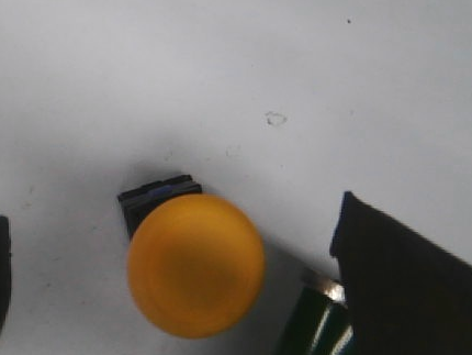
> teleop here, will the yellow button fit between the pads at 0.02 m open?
no
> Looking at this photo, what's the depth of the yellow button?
roughly 0.148 m
